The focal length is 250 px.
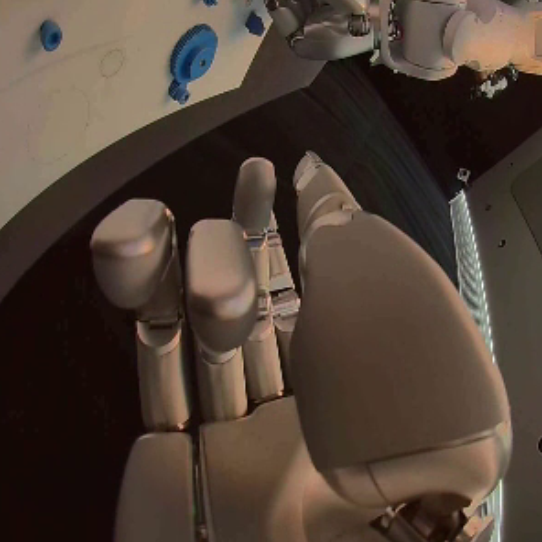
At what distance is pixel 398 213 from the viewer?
142.2cm

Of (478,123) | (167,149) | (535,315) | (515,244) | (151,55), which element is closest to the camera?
(151,55)

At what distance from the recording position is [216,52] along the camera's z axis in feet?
0.880

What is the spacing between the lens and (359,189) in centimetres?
124.0

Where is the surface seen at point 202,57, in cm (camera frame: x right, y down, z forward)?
(-8.4, -18.2, 22.9)

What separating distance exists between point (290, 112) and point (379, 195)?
68.2 cm

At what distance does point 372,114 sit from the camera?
181.3 centimetres

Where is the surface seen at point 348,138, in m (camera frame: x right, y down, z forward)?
(0.466, -0.663, 1.383)

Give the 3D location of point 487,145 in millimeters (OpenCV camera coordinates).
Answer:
(2234, -1057, 1769)

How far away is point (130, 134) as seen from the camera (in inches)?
10.29

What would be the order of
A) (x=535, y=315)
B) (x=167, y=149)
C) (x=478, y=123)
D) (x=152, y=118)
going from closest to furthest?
(x=152, y=118)
(x=167, y=149)
(x=535, y=315)
(x=478, y=123)

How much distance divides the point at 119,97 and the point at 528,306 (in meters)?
1.874

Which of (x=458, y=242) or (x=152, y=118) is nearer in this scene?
(x=152, y=118)

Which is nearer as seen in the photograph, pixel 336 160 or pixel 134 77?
pixel 134 77

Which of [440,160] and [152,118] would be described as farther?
[440,160]

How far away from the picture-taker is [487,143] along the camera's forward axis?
5.779 feet

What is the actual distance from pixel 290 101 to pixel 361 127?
0.720 m

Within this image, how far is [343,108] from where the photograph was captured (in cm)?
149.3

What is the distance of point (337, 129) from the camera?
4.376 ft

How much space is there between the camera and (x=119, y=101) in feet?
0.666

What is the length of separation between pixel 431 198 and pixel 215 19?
7.660 feet

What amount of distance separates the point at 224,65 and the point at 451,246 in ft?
7.492

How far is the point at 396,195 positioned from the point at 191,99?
155.8cm
